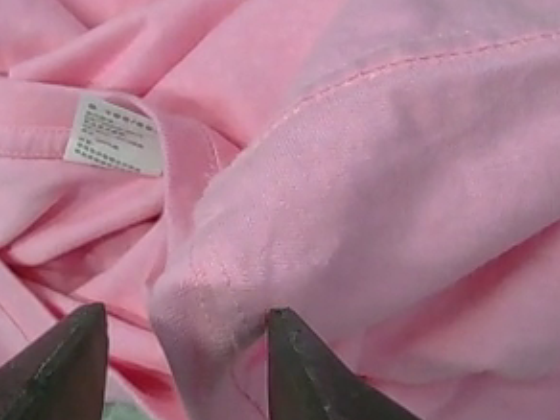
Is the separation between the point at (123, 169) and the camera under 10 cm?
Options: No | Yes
No
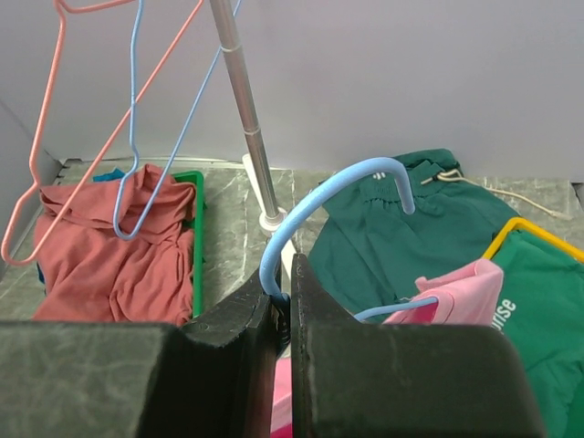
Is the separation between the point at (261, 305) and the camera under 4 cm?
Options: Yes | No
No
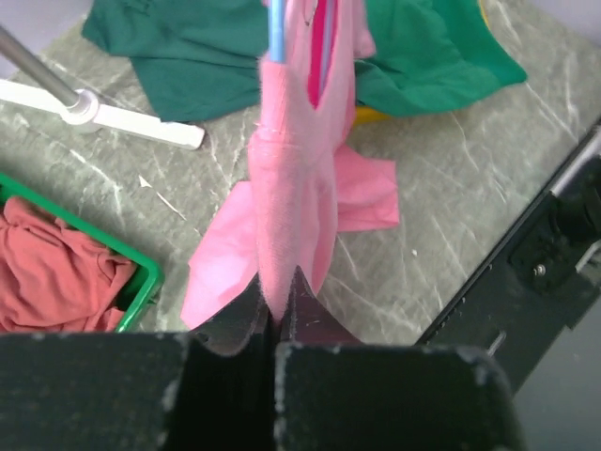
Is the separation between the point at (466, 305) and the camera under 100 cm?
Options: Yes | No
Yes
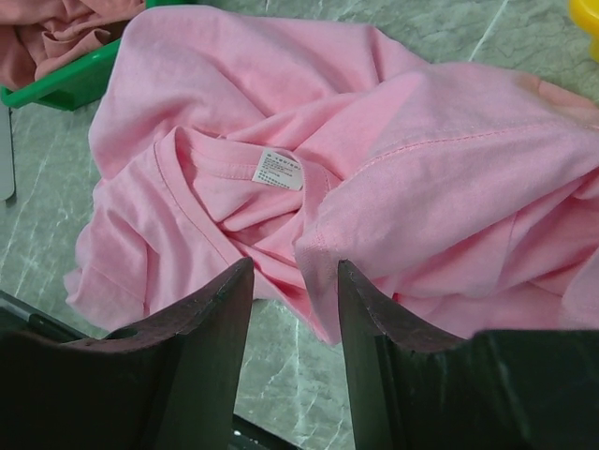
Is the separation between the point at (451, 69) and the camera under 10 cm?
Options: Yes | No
No
